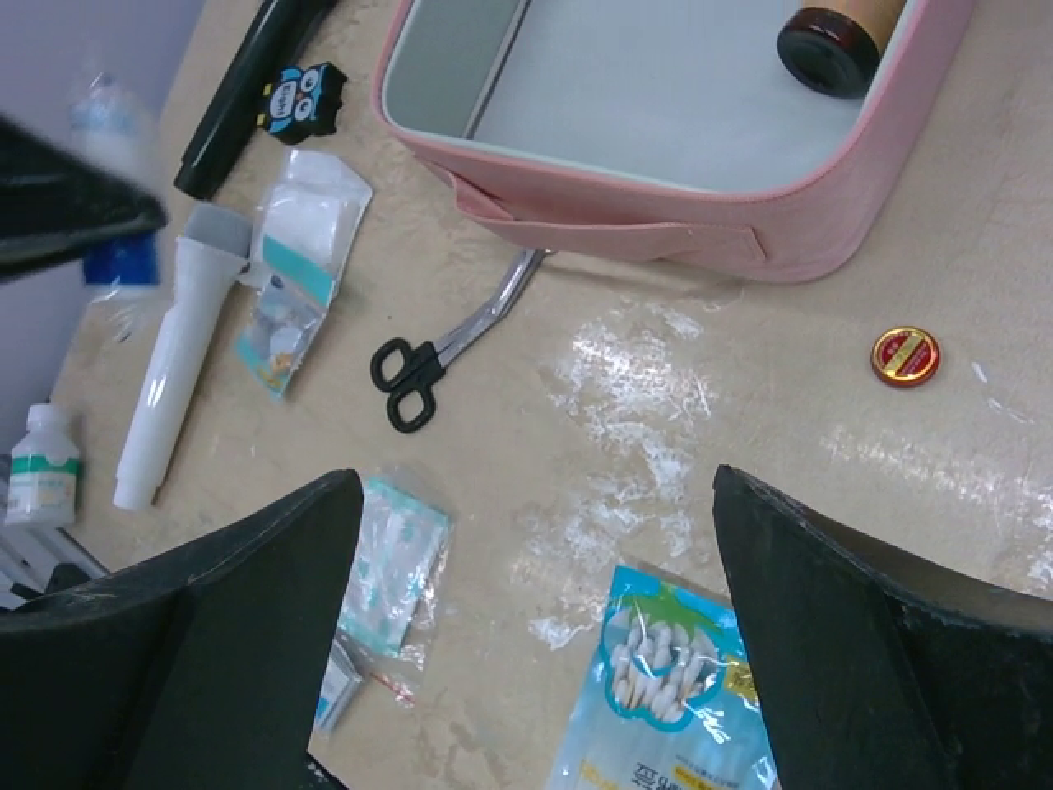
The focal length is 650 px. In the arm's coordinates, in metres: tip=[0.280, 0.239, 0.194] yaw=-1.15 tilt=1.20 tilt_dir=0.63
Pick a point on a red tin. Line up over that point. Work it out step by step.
Red tin: at (905, 354)
Spot straight below the gripper: (719, 533)
Offset right in the picture ~ 0.086 m
Offset up in the picture ~ 0.071 m
Picture right, in the arm's axes = (cos(yaw), sin(yaw)) = (cos(-1.15), sin(-1.15)) = (0.408, -0.913)
Picture up, in the arm's axes = (-sin(yaw), cos(yaw)) = (0.913, 0.408)
Move = offset right * picture right + offset up * picture up = 0.086 * (0.408, -0.913) + 0.071 * (0.913, 0.408) = (0.100, -0.050) m
Target = tip + move = (0.280, 0.239) + (0.100, -0.050) = (0.380, 0.189) m
Length of the move = sqrt(0.100**2 + (-0.050)**2) = 0.112 m
Already lined up (within 0.02 m)? 0.112 >= 0.02, so no
